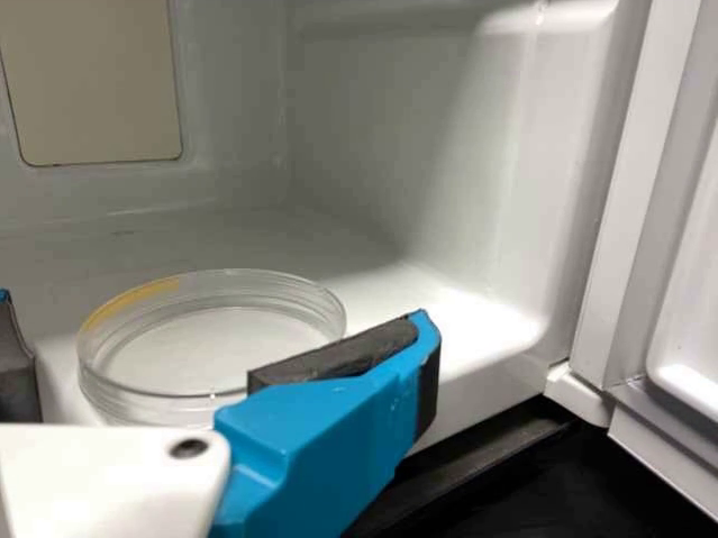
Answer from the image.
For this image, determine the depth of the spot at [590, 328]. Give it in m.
Maybe 0.215 metres.
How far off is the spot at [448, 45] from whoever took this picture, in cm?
I'd say 23.8 centimetres.
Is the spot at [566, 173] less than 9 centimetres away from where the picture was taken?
no
